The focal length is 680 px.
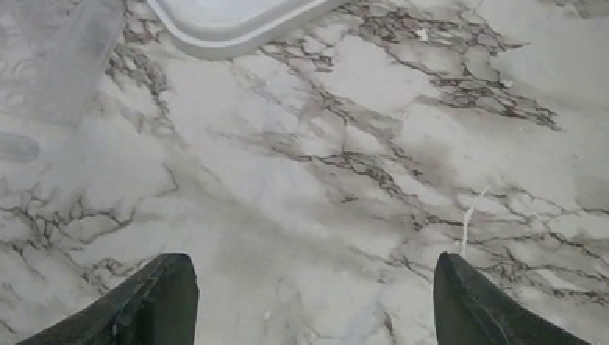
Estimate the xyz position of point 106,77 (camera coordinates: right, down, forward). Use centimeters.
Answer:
(-10.6, -5.1, 37.3)

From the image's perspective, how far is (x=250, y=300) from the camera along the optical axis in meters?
0.301

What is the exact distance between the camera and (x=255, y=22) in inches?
14.60

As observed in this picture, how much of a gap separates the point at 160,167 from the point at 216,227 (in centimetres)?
4.6

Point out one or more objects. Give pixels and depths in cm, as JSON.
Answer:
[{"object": "table", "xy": [344, 117], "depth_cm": 35.0}]

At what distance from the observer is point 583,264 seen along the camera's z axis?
0.300 metres

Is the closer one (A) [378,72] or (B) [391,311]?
(B) [391,311]

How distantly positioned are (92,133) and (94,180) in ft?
0.093

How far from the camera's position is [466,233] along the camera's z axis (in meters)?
0.312

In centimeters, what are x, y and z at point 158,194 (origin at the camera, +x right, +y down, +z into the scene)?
(-7.0, 1.1, 33.3)

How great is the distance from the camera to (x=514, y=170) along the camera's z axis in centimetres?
32.7

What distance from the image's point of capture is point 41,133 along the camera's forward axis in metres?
0.355

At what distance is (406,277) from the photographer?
30.2 cm

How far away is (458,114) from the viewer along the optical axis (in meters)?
0.346

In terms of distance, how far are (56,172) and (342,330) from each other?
163 mm

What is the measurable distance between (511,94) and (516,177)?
0.050m

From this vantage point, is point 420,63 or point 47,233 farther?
point 420,63

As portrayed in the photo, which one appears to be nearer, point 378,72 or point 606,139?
point 606,139
